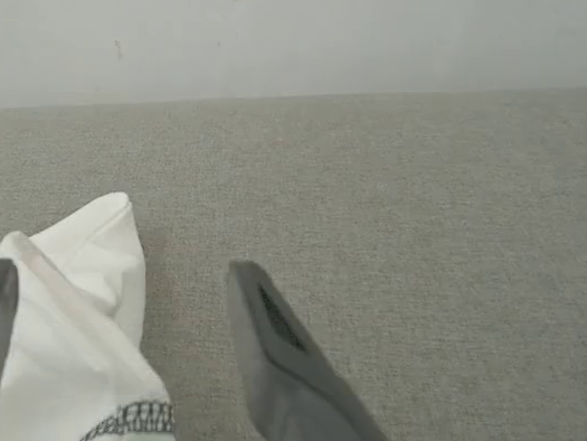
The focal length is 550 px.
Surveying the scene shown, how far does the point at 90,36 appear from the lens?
22.00 inches

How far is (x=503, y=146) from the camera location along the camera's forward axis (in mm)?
416

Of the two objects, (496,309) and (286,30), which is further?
(286,30)

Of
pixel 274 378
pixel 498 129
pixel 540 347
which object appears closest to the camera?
pixel 274 378

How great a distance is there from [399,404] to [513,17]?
0.477 metres

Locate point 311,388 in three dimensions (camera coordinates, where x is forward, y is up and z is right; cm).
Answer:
(8.6, -2.5, 0.2)

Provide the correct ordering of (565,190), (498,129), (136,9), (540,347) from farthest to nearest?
(136,9), (498,129), (565,190), (540,347)

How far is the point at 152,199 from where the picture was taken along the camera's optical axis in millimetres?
334

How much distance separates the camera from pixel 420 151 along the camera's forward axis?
40.4cm

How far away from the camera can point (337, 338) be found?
0.881 feet

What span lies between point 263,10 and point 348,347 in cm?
40.7

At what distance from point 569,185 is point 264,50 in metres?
0.325

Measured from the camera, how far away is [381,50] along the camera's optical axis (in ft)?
2.008

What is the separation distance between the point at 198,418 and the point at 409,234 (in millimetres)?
159

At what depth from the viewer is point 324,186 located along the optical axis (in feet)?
1.182

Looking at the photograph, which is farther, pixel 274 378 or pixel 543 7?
pixel 543 7

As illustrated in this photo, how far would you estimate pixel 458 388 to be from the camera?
0.256m

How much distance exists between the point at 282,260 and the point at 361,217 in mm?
59

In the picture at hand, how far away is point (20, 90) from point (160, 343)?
0.474 m

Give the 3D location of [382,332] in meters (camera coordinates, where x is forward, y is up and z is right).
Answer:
(0.274, -0.051, 0.038)

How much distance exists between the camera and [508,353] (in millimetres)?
274

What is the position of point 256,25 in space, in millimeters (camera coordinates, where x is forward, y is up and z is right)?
(576, 200, -38)

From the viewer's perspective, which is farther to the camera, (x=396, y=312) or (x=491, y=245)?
(x=491, y=245)
